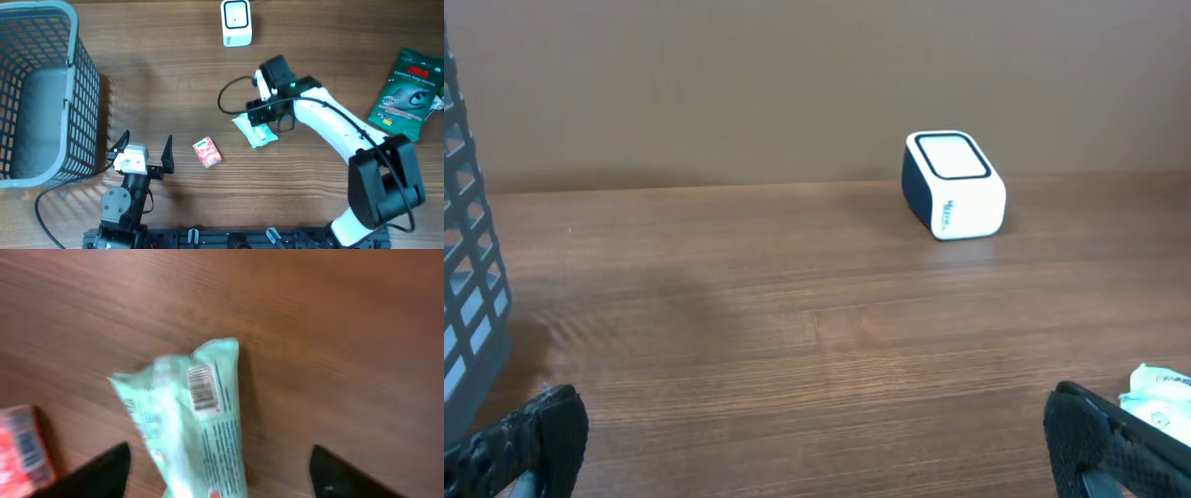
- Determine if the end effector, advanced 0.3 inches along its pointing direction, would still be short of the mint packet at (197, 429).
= yes
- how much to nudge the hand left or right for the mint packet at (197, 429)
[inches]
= left by 0.4
